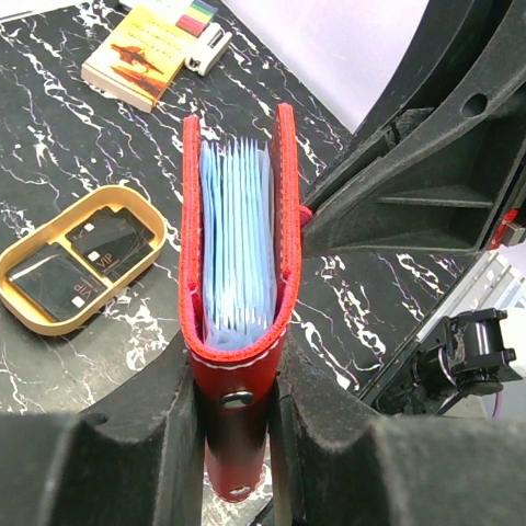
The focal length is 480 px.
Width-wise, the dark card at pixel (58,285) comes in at 8 cm.
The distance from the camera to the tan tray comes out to 58 cm.
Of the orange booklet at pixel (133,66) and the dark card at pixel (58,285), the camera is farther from the orange booklet.
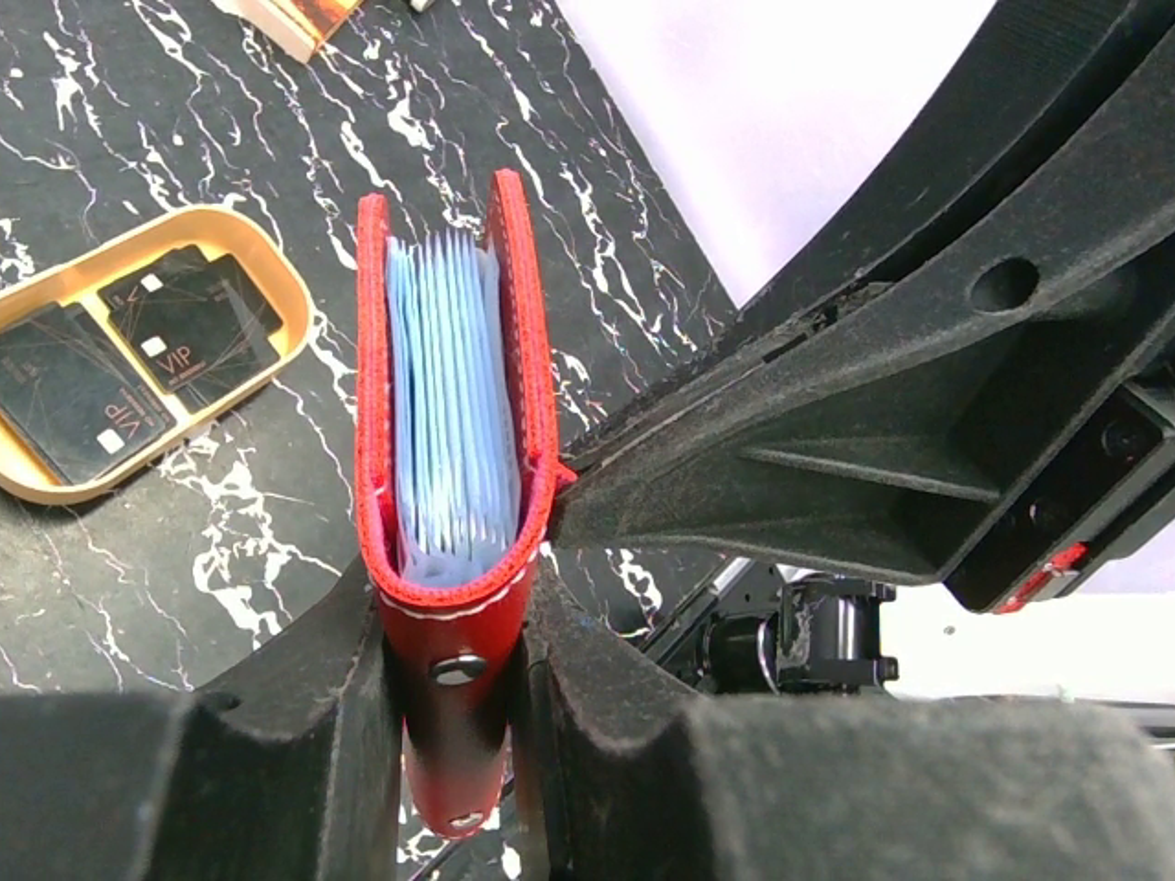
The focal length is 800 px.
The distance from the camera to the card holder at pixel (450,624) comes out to 9 cm.
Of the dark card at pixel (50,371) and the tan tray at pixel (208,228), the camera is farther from the tan tray.
